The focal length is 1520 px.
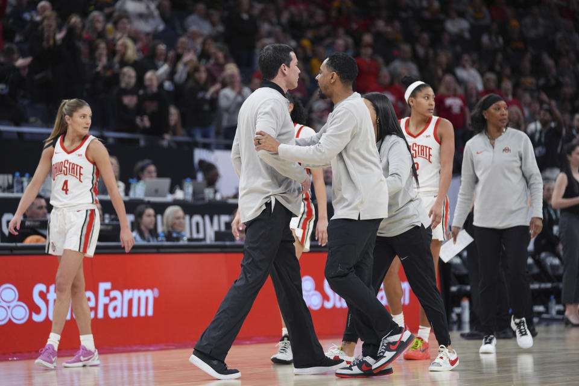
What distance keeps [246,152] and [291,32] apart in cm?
2492

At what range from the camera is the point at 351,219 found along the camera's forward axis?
30.2 ft

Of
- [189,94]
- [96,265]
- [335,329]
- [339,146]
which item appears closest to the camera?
[339,146]

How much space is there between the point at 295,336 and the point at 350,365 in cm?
43

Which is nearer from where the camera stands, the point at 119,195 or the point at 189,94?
the point at 119,195

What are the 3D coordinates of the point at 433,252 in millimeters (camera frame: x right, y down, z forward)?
(1196, 492, 12562)

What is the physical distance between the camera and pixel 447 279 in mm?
18047

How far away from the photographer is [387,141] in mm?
10281

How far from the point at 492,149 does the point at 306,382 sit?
4.86 metres

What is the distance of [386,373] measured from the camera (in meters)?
9.62

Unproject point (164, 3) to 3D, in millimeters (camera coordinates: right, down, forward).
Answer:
(-2414, -3659, 29281)

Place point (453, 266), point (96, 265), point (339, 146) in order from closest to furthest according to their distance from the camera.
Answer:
point (339, 146) < point (96, 265) < point (453, 266)

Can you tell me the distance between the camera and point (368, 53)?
99.6 feet

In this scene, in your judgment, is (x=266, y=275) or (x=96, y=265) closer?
(x=266, y=275)

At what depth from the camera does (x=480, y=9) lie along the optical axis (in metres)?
41.7

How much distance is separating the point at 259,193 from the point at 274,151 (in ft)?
2.02

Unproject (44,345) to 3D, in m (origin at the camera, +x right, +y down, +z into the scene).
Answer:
(-2.20, 1.37, 13.65)

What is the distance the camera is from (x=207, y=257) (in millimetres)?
15844

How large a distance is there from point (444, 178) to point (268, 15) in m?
21.1

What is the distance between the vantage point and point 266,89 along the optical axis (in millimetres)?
9602

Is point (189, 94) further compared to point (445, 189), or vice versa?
point (189, 94)

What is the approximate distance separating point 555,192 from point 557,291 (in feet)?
10.7

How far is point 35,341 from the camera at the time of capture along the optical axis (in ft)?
44.5
